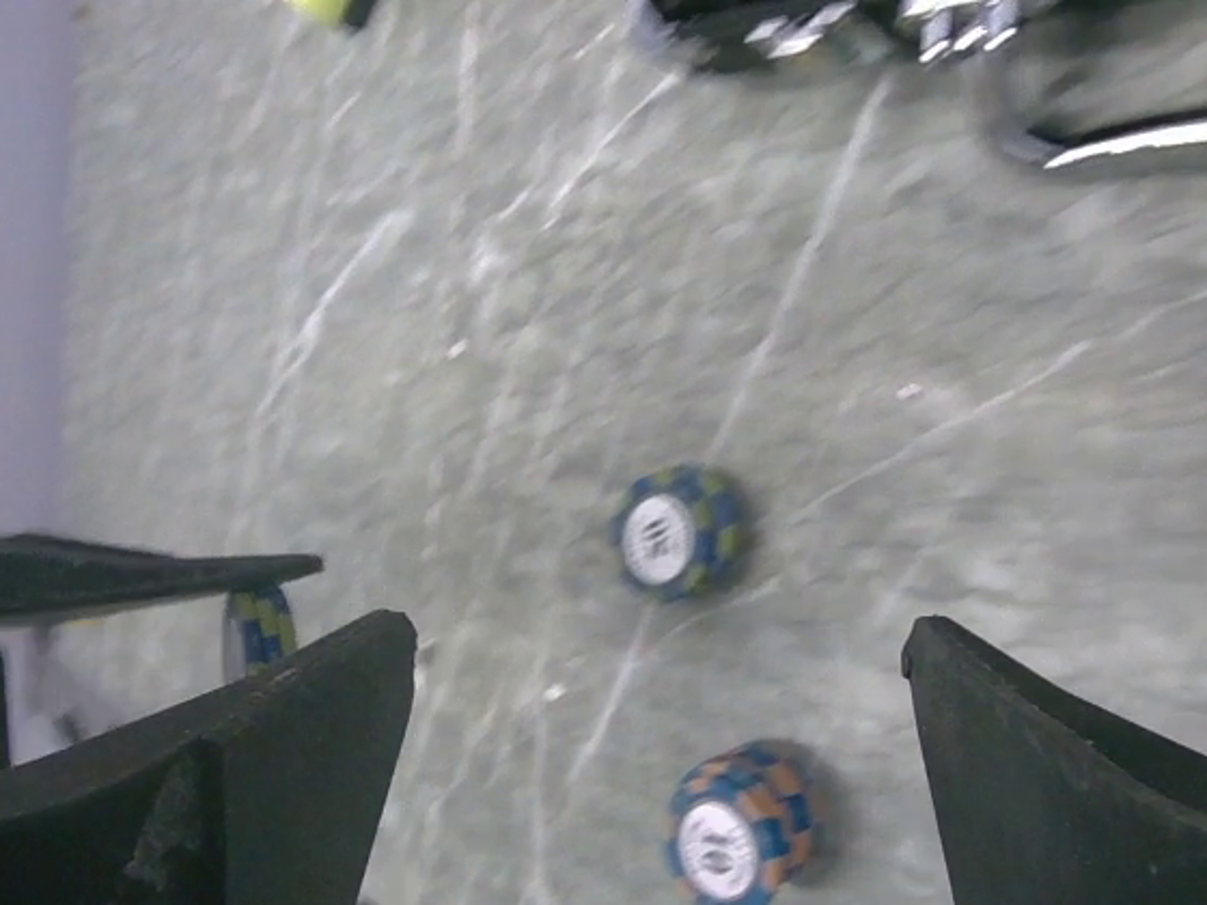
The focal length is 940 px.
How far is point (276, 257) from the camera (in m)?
0.477
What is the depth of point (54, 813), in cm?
6.9
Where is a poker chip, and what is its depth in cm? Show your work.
Position in the image: (742, 802)
Endpoints: (683, 886), (798, 764)
Span in the image = √((798 - 683)² + (886 - 764)²) = 168 px
True span ≈ 4.8 cm
Distance = focal length × true span / span in the image = 940 × 4.8 / 168 = 26.9 cm
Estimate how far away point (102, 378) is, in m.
0.653
